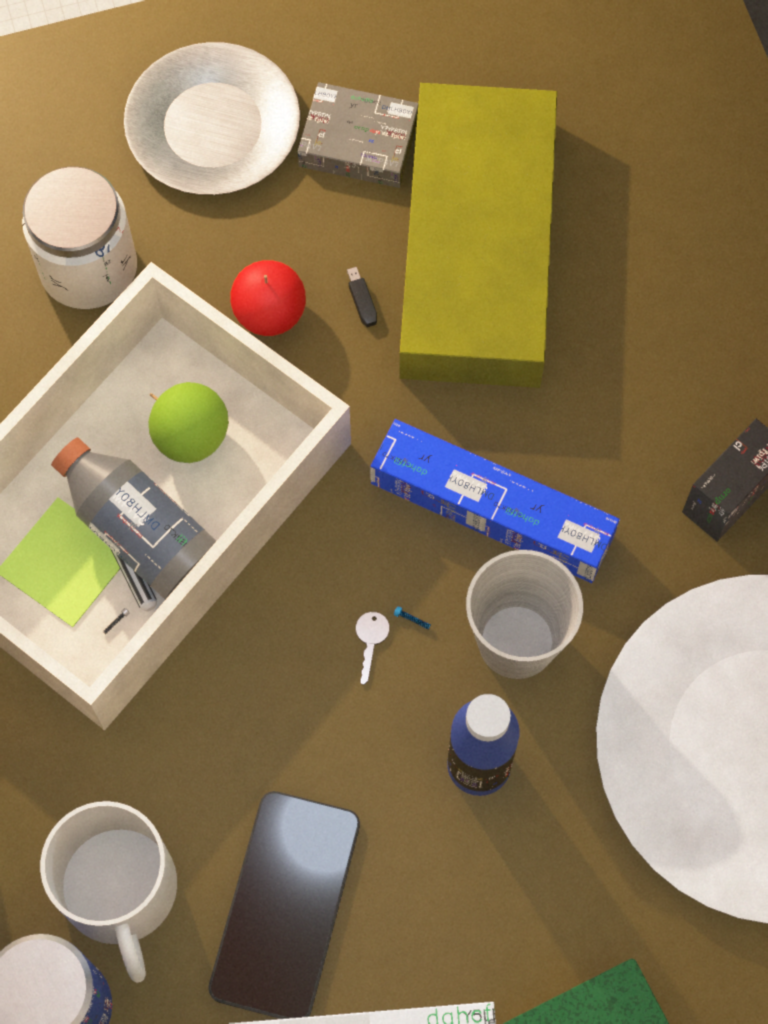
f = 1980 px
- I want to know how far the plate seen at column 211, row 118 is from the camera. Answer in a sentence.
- The plate seen at column 211, row 118 lies at roughly 1.69 m from the camera.
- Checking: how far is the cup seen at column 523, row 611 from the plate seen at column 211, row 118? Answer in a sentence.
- Taking depth into account, the cup seen at column 523, row 611 and the plate seen at column 211, row 118 are 0.51 m apart.
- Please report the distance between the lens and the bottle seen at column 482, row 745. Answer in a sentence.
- The bottle seen at column 482, row 745 appears at a camera distance of 1.38 m.
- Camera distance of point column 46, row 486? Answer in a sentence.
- In this image, the depth of point column 46, row 486 is roughly 1.57 m.
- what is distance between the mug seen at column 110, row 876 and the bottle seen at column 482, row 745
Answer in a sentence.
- In the real scene, the mug seen at column 110, row 876 and the bottle seen at column 482, row 745 are separated by 0.30 m, point to point.
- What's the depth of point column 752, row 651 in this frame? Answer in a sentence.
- The distance from the camera to point column 752, row 651 is 1.52 m.
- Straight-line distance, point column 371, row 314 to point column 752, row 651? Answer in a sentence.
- The real-world distance between point column 371, row 314 and point column 752, row 651 is approximately 0.41 m.
